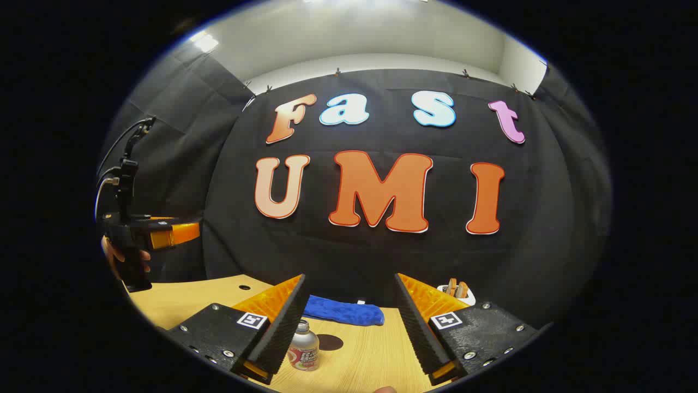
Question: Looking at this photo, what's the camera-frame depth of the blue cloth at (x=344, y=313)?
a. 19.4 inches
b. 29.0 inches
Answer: a.

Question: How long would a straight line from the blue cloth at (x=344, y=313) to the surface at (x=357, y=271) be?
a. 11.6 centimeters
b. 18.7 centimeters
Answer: b.

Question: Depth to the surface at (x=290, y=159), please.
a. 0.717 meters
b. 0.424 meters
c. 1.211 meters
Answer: a.

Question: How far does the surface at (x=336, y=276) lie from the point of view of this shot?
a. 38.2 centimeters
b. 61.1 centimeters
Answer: b.

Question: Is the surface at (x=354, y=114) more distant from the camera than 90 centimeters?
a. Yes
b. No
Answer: b.

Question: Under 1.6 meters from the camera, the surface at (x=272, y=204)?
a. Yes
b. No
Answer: a.

